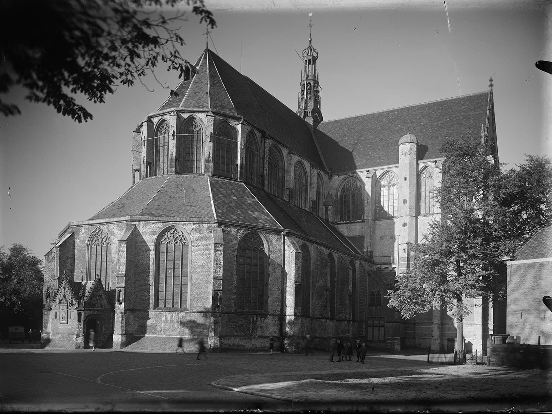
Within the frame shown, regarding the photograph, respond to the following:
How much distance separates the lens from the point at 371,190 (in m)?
48.3

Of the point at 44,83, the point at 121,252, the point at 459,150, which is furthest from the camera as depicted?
the point at 459,150

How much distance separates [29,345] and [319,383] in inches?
928

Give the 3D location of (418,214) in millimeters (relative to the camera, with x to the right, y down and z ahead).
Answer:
(11433, 587, 46017)

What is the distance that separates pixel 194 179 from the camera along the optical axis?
3435 cm

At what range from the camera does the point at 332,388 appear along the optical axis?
1572 cm

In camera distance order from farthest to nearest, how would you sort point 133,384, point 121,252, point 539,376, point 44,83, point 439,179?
1. point 439,179
2. point 121,252
3. point 539,376
4. point 133,384
5. point 44,83

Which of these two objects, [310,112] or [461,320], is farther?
[310,112]

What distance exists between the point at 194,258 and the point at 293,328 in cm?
691

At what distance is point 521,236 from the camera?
1365 inches

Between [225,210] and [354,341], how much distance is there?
50.3ft

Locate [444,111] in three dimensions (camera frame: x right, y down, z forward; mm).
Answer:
(14657, -8347, 49856)

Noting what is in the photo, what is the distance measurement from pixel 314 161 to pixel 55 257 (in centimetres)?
2388

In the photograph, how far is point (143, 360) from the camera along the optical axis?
23069mm

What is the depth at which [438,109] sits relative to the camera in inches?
1987

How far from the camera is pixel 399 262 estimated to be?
45019 mm

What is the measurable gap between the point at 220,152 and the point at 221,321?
36.4 feet

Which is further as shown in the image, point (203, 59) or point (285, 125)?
point (285, 125)

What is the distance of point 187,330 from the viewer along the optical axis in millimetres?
29412

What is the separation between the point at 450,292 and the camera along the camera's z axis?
106 feet

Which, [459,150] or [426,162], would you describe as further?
[426,162]

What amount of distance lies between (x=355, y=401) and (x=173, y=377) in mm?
7279

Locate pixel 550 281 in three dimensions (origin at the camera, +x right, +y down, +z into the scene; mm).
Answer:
(12491, 3388, 26062)
